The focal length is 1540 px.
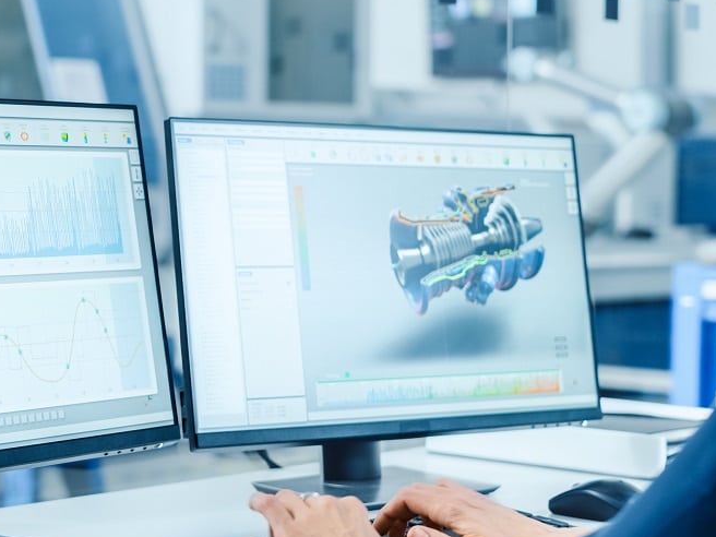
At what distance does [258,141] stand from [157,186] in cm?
246

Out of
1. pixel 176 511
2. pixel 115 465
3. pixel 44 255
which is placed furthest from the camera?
pixel 115 465

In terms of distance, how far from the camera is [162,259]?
12.1ft

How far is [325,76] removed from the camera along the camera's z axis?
4.06 meters

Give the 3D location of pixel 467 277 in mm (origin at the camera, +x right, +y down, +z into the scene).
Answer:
(117, 10, 1647)

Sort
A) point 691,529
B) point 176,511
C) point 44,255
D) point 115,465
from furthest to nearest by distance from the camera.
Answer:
point 115,465, point 176,511, point 44,255, point 691,529

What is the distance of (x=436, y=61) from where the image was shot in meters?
4.38

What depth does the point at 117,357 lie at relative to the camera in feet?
4.32

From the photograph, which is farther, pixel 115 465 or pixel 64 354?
pixel 115 465

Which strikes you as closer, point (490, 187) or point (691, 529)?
point (691, 529)

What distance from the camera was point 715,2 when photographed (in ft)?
9.45

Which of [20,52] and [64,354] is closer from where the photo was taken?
[64,354]

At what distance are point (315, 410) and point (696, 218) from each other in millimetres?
3579

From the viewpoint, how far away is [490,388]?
1.66 meters

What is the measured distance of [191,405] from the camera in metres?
1.43

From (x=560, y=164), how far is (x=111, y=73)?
2.69 m

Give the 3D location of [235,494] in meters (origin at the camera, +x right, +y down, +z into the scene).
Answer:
(-0.13, 0.24, 1.61)

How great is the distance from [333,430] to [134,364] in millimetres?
279

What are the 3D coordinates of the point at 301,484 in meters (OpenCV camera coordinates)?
(-0.06, 0.23, 1.62)

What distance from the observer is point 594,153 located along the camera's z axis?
4.58 m

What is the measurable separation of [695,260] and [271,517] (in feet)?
10.5

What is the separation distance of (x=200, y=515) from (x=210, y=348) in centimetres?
17

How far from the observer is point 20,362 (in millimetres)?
1243
